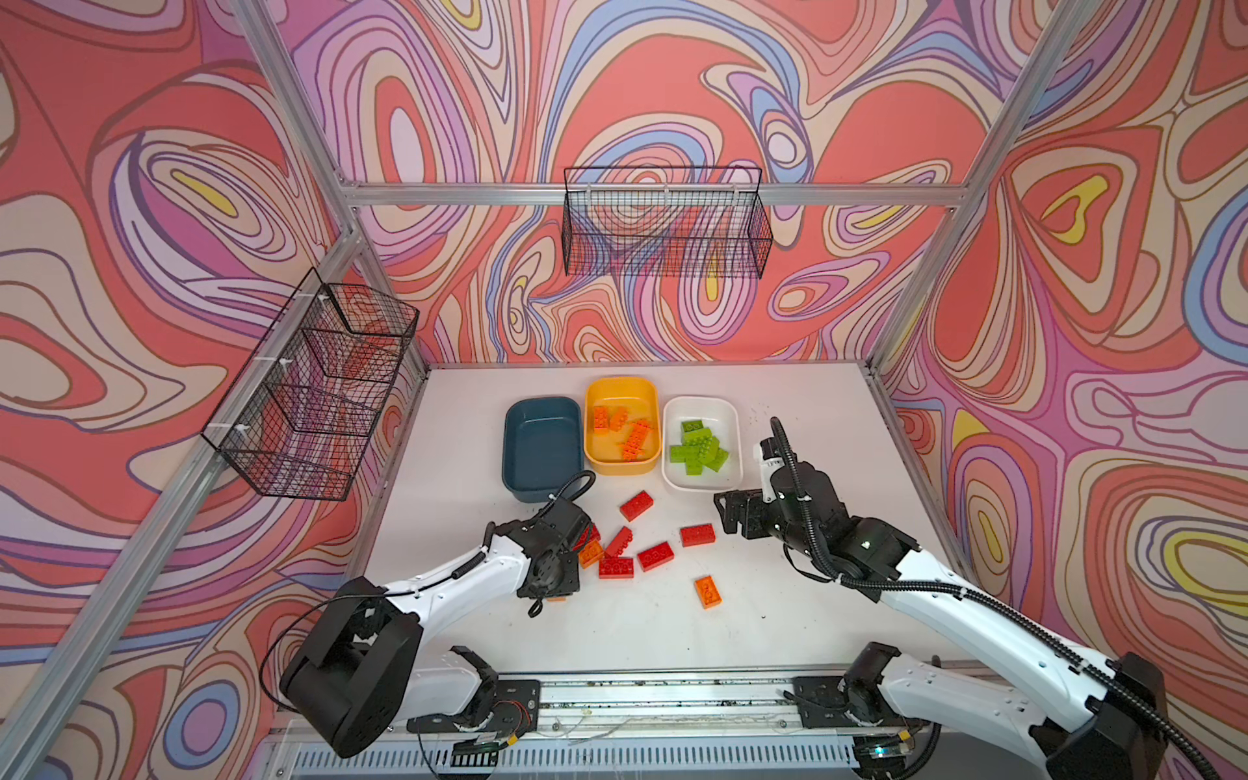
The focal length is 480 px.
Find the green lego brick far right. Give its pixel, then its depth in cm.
(716, 463), 102.4 cm
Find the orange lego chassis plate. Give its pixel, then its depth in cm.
(635, 441), 106.1 cm
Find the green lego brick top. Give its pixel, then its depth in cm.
(698, 440), 105.8 cm
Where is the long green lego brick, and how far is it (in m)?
(678, 454), 1.043 m
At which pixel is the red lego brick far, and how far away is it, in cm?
(633, 507), 95.8 cm
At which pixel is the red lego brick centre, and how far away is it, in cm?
(656, 555), 89.3 cm
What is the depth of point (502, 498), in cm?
96.7
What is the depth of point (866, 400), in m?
1.20
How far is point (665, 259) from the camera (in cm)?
107.5
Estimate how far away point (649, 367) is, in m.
1.28
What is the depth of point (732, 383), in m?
1.21
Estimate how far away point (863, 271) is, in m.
1.09
